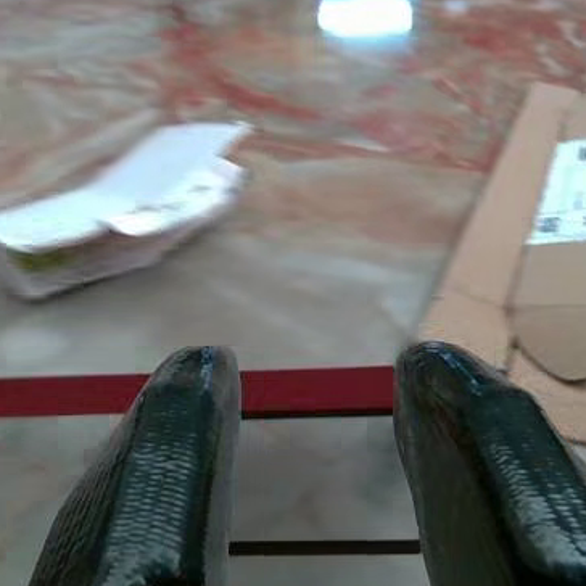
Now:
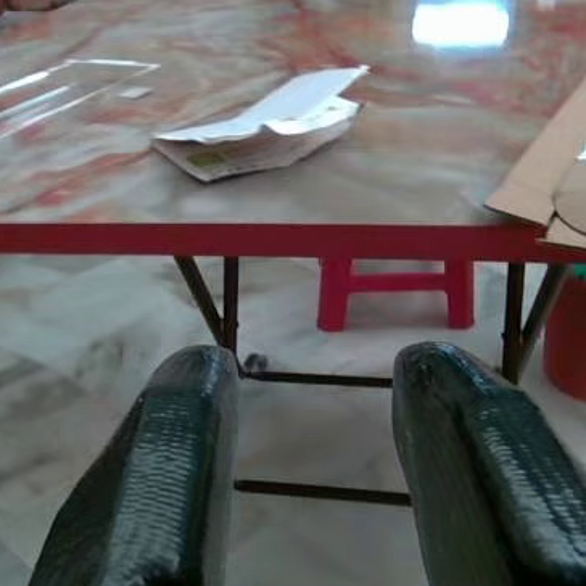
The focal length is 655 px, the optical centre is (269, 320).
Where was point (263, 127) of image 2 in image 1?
[101, 226]
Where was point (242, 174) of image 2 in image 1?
[87, 284]
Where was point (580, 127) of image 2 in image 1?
[524, 192]
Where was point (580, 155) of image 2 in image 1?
[531, 238]
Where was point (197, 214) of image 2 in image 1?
[15, 362]
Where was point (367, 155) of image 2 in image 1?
[258, 241]
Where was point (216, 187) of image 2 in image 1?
[50, 308]
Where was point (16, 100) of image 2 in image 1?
out of view
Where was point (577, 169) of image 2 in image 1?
[532, 264]
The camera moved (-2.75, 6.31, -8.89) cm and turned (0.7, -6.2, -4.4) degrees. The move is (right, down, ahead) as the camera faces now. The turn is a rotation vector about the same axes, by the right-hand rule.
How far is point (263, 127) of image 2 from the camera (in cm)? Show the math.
In image 1: (101, 226)
Lens distortion: small
Corrected for the turn = (101, 226) rotated by (-0.7, 6.2, 4.4) degrees = (182, 226)
Parallax in y = 226 - 127 = 99 px
Pixels from centre = 226 - 320 = -94 px
Depth = (focal length × move down - pixels from centre × move ahead) / parallax = (655 × 6.31 - (-94) × (-8.89)) / 99 = (4133.05 - 835.66) / 99 = 3297.39 / 99 = 33.3 cm
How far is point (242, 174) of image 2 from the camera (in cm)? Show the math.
In image 1: (87, 284)
Lens distortion: small
Corrected for the turn = (87, 284) rotated by (-0.7, 6.2, 4.4) degrees = (164, 282)
Parallax in y = 282 - 174 = 108 px
Pixels from centre = 282 - 320 = -38 px
Depth = (focal length × move down - pixels from centre × move ahead) / parallax = (655 × 6.31 - (-38) × (-8.89)) / 108 = (4133.05 - 337.82) / 108 = 3795.23 / 108 = 35.1 cm
